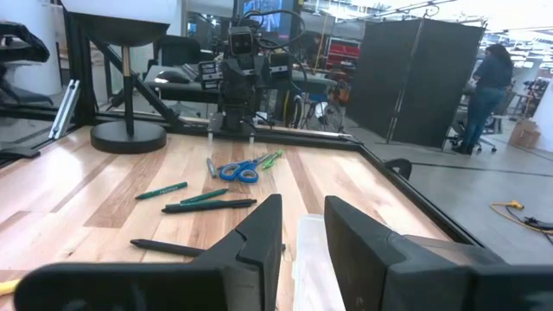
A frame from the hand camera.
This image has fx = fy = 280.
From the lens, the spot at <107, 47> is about 61 cm away.
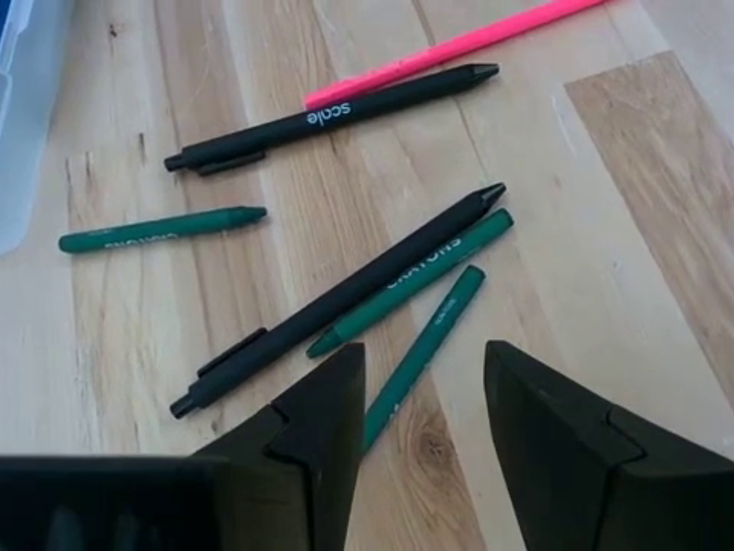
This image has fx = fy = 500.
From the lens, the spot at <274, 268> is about 19 cm away.
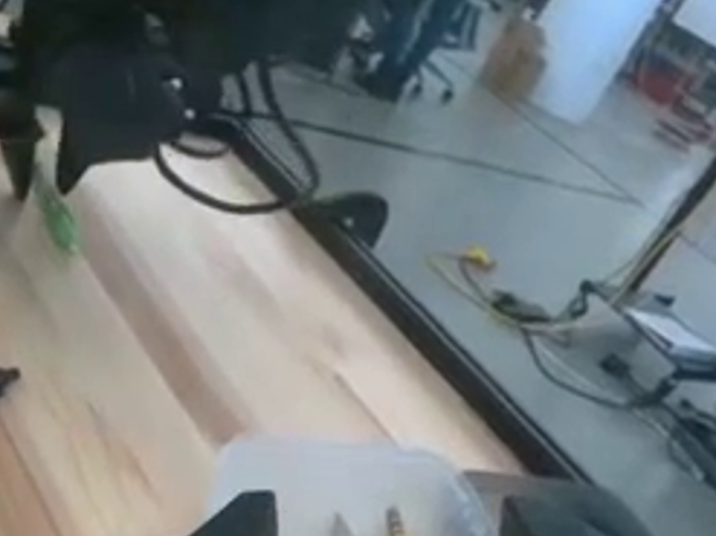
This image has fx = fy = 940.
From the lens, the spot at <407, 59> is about 490 cm away.
